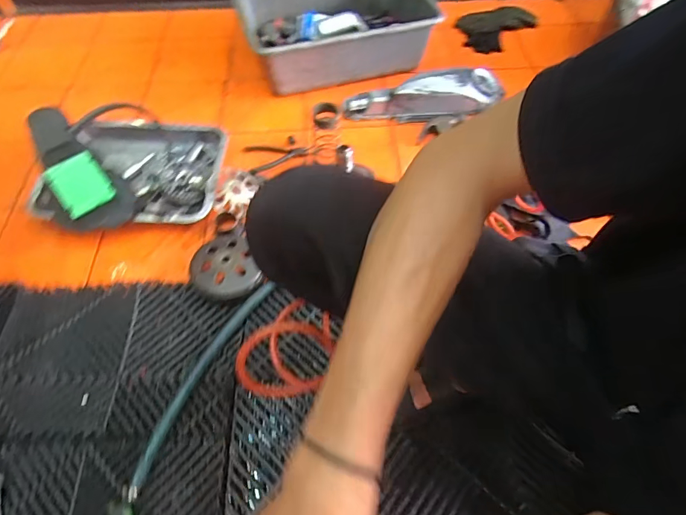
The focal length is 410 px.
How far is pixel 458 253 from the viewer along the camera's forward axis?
28.3cm

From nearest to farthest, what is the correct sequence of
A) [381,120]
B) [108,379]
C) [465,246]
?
[465,246]
[108,379]
[381,120]

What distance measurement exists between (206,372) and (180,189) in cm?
35.3

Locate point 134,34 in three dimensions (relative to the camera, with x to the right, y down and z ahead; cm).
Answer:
(-57.1, -61.3, 111.3)

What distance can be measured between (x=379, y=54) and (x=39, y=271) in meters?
0.842

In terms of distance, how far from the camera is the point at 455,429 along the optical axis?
604 mm

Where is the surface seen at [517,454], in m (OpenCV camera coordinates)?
(0.242, 0.272, 0.582)

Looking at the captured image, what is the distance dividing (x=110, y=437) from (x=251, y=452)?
0.209 metres

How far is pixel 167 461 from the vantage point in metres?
0.588

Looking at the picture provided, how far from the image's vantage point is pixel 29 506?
55.5 cm

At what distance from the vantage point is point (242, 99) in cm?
99.9

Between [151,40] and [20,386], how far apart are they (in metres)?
0.916

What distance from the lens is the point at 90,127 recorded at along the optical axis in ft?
2.805

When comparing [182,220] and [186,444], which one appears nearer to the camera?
[186,444]

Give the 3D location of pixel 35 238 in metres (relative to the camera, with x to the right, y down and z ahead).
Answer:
(-0.586, -0.037, 0.777)

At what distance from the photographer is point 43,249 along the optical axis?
767 millimetres

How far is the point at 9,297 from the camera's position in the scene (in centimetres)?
69.3

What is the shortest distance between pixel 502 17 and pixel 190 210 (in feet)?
3.238

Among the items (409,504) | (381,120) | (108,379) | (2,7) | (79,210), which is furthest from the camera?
(2,7)

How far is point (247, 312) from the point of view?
704 mm

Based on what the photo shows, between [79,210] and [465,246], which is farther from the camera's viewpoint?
[79,210]

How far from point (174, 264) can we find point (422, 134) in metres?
0.590

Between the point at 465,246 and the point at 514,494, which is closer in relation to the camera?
the point at 465,246
